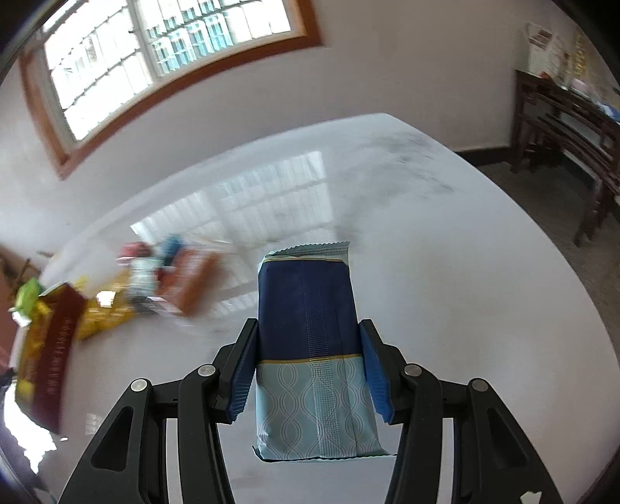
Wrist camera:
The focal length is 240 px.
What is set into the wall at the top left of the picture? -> A window with a brown frame
Guess how far the white marble table at (446, 291) is from the lens. Give it in mm. Reply in plain English. -> It's 156 millimeters away.
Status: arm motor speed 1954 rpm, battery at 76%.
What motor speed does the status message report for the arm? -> The reported arm motor speed is 1954 rpm.
Find the depth of the navy-and-pale-blue foil snack packet at (310, 341). Give it in mm. Reply in plain English. -> 102 millimeters or so.
How far from the navy-and-pale-blue foil snack packet at (310, 341) is the point at (145, 173) in mm? Reply in plain English. -> ~1265 millimeters
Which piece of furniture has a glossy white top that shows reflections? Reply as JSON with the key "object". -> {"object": "table"}
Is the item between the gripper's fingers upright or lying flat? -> It is being held upright.
